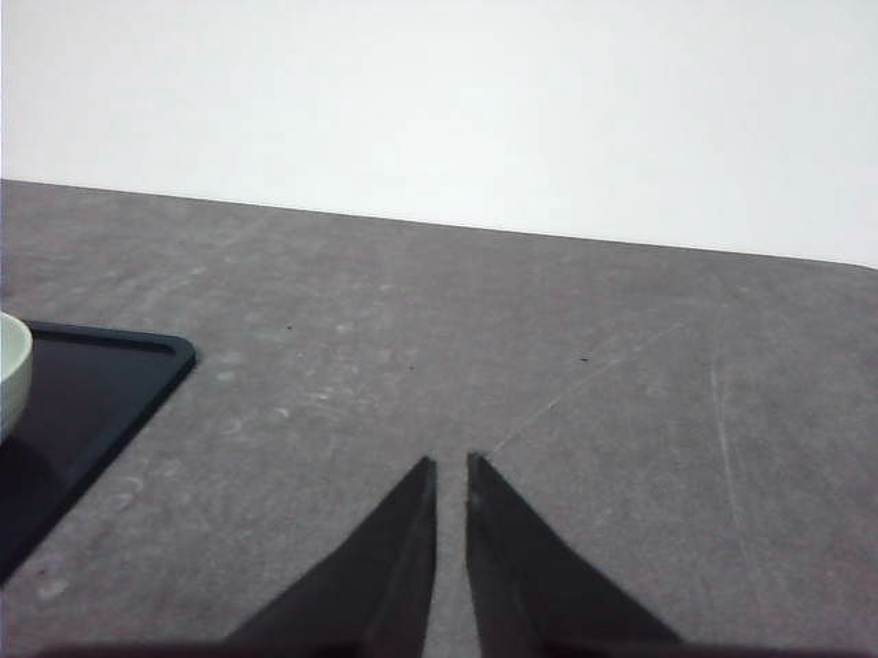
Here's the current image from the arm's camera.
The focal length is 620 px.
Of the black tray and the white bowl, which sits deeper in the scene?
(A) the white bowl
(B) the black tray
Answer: (B)
